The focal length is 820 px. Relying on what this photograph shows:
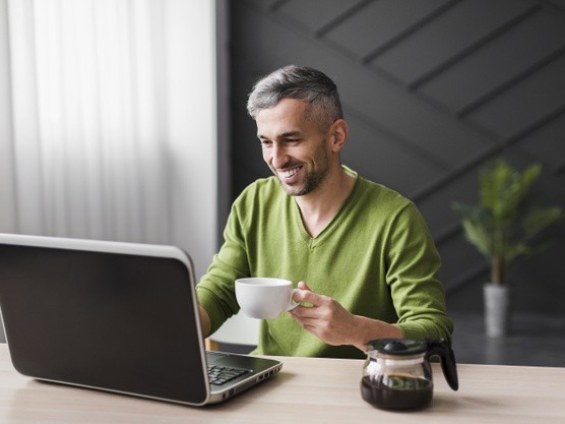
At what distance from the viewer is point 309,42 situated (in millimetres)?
4780

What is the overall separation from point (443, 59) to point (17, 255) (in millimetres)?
3847

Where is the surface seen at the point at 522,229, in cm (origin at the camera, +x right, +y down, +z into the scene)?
(142, 10, 485)

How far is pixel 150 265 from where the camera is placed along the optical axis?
3.94 ft

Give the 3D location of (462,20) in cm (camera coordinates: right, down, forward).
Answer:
(104, -110, 475)

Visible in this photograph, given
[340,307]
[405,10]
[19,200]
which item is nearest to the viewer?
[340,307]

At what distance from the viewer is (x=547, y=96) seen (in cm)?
479

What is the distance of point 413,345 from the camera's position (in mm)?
1259

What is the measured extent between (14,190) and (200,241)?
903mm

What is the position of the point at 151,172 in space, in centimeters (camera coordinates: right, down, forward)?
(-60, -18, 373)

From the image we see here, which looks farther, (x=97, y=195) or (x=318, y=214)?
(x=97, y=195)

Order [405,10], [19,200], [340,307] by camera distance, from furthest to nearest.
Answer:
[405,10], [19,200], [340,307]

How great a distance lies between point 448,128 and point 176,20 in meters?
1.88

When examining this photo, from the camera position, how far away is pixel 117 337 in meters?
1.28

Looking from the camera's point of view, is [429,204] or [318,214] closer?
[318,214]

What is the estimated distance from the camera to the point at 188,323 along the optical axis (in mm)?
1211

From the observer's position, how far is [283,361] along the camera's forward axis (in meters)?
1.55

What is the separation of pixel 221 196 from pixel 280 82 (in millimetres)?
2421

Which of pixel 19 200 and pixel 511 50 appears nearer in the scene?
pixel 19 200

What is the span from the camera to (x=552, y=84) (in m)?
4.77

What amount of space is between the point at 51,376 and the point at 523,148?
155 inches

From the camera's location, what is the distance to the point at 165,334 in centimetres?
124

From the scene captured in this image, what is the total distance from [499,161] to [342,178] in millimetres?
3088
